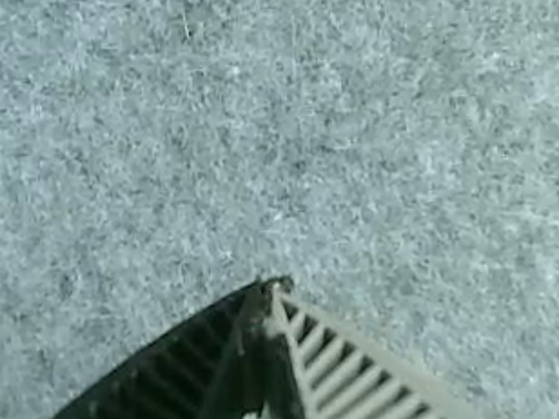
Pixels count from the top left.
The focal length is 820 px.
The camera sees point 510,185 at a depth of 0.170 m.
From where the picture was taken, point 400,122 is about 0.171 m away.
The distance from the camera to point 329,345 comes out to 0.115 m.
The estimated depth of point 294,176 from the camera is 0.173 m.
The actual distance between point 131,267 and point 443,8 is close to 0.086 m.
